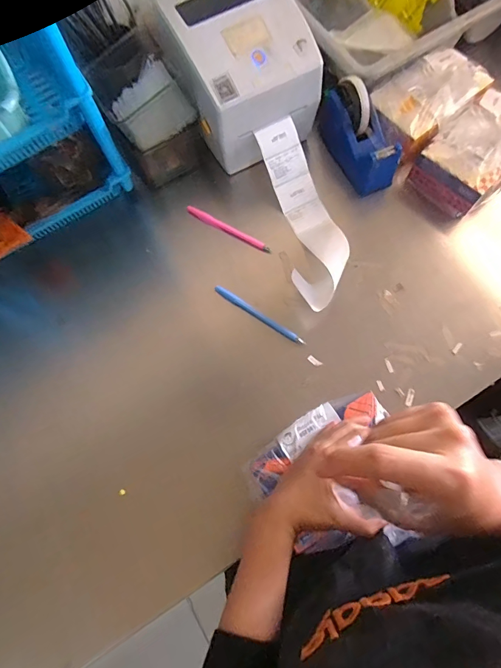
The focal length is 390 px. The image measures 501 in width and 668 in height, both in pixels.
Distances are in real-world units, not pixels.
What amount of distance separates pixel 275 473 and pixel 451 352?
1.004ft

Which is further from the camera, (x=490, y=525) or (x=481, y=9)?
(x=481, y=9)

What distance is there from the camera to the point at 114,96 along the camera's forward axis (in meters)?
0.596

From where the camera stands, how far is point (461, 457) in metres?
0.210

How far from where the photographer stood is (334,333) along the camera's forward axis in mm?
568

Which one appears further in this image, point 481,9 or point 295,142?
point 481,9

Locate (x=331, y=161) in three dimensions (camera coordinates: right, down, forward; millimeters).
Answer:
(142, -302, 680)

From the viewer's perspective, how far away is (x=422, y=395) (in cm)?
53.5

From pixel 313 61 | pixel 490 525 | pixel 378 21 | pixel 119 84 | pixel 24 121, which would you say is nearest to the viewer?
pixel 490 525

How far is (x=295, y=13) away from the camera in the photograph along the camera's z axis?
53.1 cm

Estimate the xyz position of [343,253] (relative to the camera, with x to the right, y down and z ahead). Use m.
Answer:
(0.140, -0.120, 0.583)

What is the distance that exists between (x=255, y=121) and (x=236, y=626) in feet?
2.004

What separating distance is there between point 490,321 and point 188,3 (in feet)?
2.039

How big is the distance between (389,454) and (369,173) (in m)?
0.501

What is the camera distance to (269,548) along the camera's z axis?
1.234 ft

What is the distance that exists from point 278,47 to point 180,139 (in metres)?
0.194

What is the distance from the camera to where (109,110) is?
1.976 feet

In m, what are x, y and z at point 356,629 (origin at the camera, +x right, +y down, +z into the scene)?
(0.066, 0.185, 0.243)

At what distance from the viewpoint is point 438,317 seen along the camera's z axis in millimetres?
571

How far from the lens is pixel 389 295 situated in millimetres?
583

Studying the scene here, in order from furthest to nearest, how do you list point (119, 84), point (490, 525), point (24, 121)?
1. point (119, 84)
2. point (24, 121)
3. point (490, 525)

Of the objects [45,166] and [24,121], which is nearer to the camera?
[24,121]
